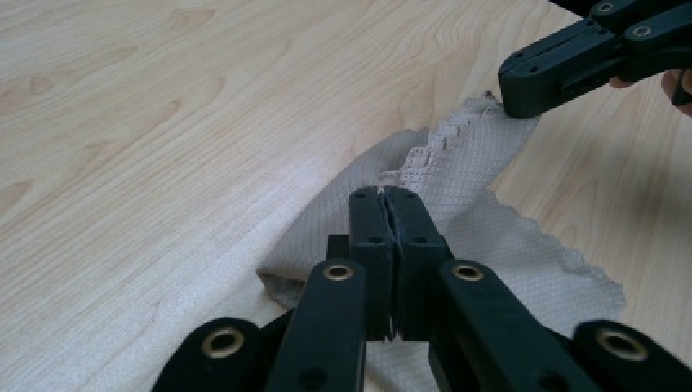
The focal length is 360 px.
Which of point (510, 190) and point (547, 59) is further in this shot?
point (510, 190)

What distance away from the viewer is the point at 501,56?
0.302 m

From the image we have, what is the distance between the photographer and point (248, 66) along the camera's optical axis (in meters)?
0.240

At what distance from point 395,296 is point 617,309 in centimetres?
16.7

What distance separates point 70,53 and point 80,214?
0.122 metres

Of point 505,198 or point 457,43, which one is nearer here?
point 505,198

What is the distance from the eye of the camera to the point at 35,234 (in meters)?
0.155

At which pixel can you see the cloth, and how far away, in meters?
(465, 159), 0.141 meters

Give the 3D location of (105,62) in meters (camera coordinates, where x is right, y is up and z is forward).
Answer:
(-0.151, 0.083, 0.219)

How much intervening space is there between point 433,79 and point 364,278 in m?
0.231

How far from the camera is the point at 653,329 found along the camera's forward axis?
182 millimetres

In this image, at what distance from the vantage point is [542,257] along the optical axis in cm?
18.7

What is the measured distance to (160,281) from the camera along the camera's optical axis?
0.153 meters

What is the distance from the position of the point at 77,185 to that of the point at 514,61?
20.9cm

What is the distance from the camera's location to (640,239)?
21.4 cm

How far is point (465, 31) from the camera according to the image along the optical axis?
31.5 cm

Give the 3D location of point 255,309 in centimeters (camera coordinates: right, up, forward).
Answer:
(-3.9, -4.9, 15.3)

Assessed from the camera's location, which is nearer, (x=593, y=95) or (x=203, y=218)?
(x=203, y=218)
